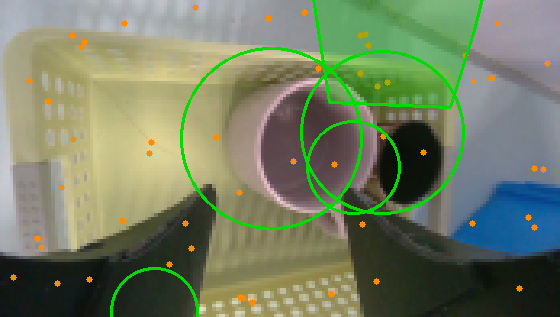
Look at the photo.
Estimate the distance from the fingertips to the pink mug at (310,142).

13cm

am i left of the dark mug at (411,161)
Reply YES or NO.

YES

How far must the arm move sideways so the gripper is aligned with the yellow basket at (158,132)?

left: 10cm

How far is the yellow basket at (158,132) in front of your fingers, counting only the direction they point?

8cm

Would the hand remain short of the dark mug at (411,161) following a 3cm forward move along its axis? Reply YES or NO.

YES

